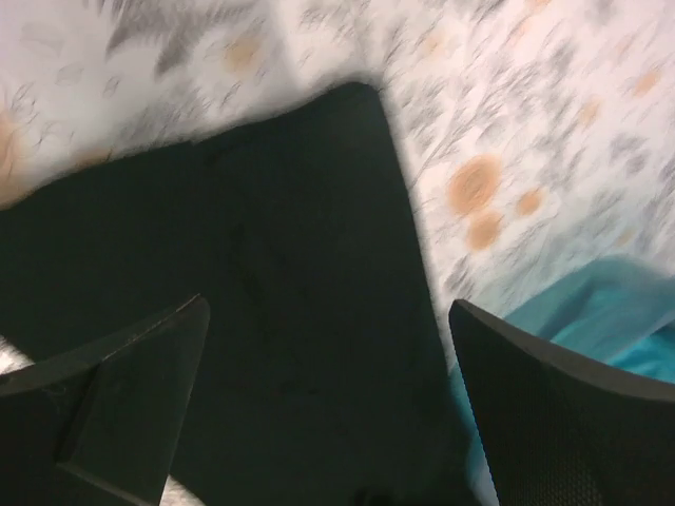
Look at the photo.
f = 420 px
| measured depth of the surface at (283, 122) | 201 mm. |
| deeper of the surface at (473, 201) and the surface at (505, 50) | The surface at (473, 201). |
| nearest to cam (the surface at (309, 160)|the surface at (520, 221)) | The surface at (309, 160). |
